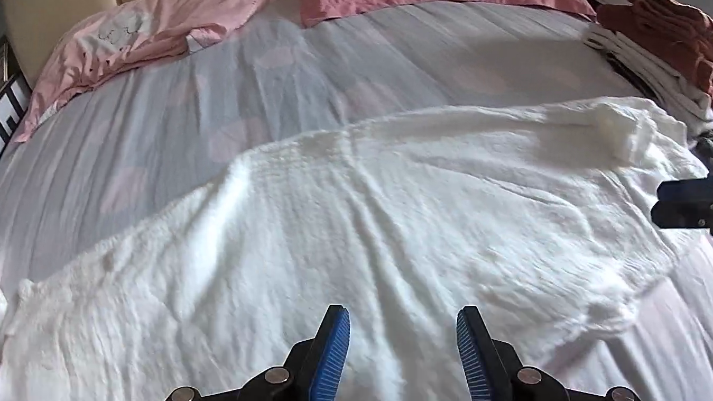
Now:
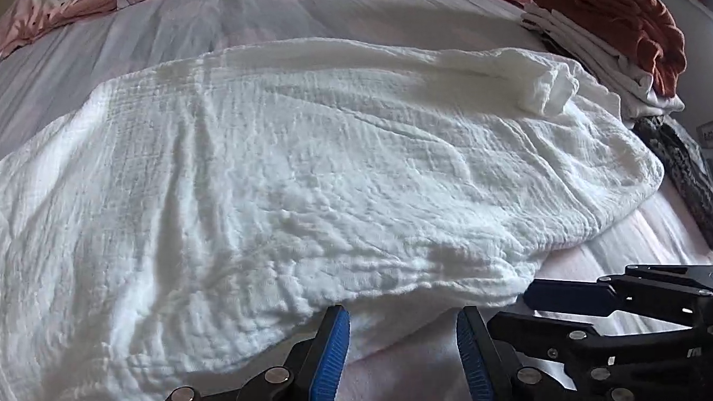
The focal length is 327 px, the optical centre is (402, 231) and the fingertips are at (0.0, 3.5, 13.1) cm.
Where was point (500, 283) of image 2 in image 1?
[622, 321]
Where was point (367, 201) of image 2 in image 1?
[535, 270]
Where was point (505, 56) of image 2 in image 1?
[600, 110]
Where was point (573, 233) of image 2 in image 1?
[662, 273]
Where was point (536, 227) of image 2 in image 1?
[640, 274]
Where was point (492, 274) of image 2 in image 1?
[618, 315]
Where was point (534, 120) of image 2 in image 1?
[626, 169]
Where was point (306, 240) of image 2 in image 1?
[515, 313]
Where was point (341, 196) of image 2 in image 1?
[517, 267]
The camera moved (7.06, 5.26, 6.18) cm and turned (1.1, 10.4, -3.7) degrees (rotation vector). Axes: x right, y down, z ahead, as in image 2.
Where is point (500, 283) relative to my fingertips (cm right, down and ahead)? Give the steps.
In image 1: (622, 321)
Lens distortion: too large to triangulate
Estimated depth ≈ 15.2 cm
Right of the camera ≈ 4.8 cm
Down from the camera ≈ 2.5 cm
Offset = (right, down, depth) - fingertips = (4.8, 2.5, 15.2) - (0.0, 3.5, 13.1) = (4.8, -1.0, 2.1) cm
Between the fingers? no
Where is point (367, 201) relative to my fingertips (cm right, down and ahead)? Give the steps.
In image 1: (535, 270)
Lens distortion: too large to triangulate
Estimated depth ≈ 18.1 cm
Right of the camera = (x - centre x) * depth / focal length = (367 - 402) * 18.1 / 327 = -1.9 cm
Down from the camera = (y - centre y) * depth / focal length = (201 - 231) * 18.1 / 327 = -1.7 cm
Offset = (right, down, depth) - fingertips = (-1.9, -1.7, 18.1) - (0.0, 3.5, 13.1) = (-1.9, -5.2, 5.0) cm
Between the fingers? no
